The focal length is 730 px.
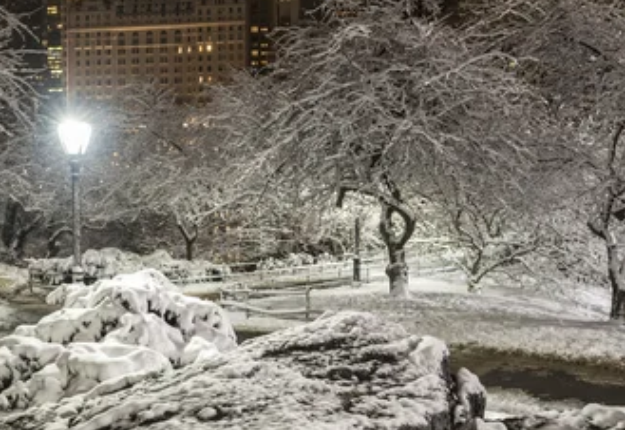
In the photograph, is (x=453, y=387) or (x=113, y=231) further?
(x=113, y=231)

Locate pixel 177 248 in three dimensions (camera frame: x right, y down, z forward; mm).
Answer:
(-7343, 1809, 38925)

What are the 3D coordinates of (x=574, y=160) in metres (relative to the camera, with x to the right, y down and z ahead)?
(5.44, -1.15, 16.02)

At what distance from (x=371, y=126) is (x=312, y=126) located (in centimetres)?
140

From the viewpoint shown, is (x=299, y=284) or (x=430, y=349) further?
(x=299, y=284)

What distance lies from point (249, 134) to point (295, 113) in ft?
5.63

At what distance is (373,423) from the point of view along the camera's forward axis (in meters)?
5.56

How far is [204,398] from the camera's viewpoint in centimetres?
623

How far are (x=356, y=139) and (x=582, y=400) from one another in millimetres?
8797

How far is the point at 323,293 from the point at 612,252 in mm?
7256

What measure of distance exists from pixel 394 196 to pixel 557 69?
4.68 metres

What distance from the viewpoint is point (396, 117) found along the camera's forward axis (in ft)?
56.3

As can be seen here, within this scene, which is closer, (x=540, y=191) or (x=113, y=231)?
(x=540, y=191)

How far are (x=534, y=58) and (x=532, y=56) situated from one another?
0.74m

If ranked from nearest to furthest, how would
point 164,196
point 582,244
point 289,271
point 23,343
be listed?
point 23,343 < point 582,244 < point 289,271 < point 164,196

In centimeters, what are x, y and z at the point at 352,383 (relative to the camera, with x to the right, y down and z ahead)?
(33, 145, 639)

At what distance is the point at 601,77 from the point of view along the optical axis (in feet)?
53.9

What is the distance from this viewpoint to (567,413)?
625 cm

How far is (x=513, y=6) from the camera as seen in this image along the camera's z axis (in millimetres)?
18459

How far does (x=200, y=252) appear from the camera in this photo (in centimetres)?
3707

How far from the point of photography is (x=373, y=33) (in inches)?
704

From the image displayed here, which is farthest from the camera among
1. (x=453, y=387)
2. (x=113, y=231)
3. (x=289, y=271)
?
(x=113, y=231)

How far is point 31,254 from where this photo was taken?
40.7m
